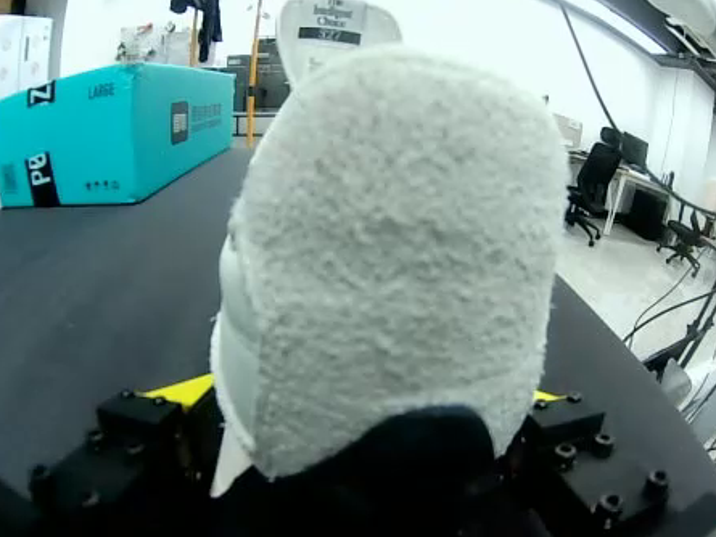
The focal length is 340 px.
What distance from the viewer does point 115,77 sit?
9.35 inches

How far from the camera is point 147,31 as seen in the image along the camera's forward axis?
2.242 meters

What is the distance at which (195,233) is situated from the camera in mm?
256

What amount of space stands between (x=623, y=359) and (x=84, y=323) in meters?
0.323

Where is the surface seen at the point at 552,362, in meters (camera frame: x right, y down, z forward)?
(0.107, 0.052, 0.159)

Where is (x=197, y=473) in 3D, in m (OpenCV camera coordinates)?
(-0.042, 0.055, 0.070)

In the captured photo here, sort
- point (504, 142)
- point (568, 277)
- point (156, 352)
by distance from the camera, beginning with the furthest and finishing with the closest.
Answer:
point (568, 277) > point (156, 352) > point (504, 142)

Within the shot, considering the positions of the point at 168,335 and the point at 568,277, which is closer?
the point at 168,335

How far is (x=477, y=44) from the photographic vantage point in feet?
8.327

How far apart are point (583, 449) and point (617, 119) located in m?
4.302

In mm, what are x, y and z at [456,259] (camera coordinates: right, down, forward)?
(15, -1, 49)

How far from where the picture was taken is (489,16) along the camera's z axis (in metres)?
2.393

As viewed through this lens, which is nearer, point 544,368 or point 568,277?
point 544,368

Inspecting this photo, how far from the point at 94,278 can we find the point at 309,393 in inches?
8.38

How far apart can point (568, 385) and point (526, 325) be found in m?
0.129

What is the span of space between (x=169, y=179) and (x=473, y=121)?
437 millimetres

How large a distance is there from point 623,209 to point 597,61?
1.742 m

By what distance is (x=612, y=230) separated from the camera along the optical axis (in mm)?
2957

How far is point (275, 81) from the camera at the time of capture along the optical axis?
2331 mm

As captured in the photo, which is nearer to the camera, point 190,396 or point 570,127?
point 190,396

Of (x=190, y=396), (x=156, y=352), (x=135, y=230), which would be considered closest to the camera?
(x=190, y=396)

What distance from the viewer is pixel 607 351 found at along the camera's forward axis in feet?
0.552

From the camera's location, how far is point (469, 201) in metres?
0.048
